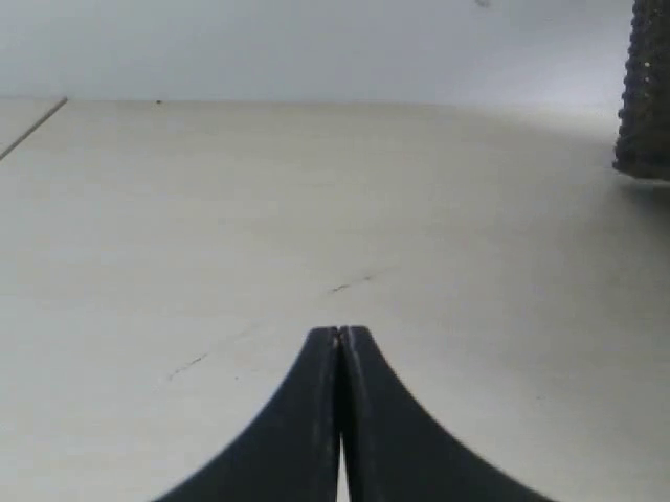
* **camera-to-surface at column 601, row 59 distance:** 60.9 cm
* **measured depth of the dark wicker basket seen at column 643, row 93:** 41.3 cm
* **the bare table seen at column 209, row 209 depth estimate:** 46.2 cm
* **larger camera distance the surface at column 302, row 59 or the surface at column 160, row 172:** the surface at column 302, row 59
* **the surface at column 494, row 227 camera depth:** 44.3 cm
